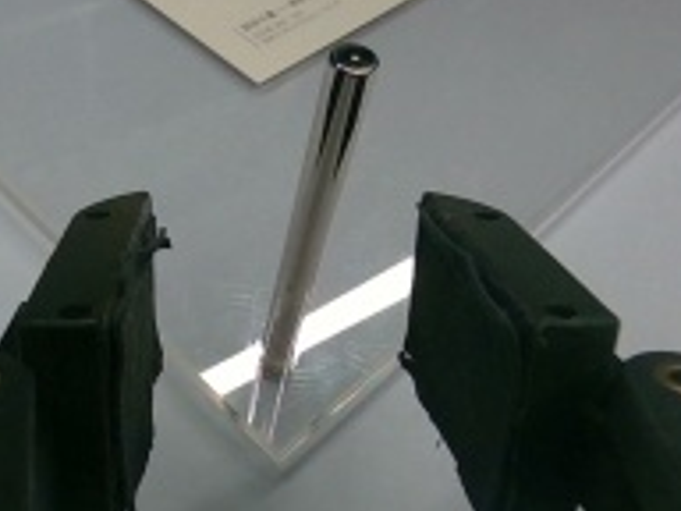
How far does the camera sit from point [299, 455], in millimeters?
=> 131 millimeters
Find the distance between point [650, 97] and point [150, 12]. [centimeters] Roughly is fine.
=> 13 centimeters
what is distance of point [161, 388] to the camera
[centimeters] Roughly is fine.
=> 13 centimeters
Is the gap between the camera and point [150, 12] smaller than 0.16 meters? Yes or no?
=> no
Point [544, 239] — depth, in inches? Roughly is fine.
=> 7 inches
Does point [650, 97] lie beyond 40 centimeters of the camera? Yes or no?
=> no
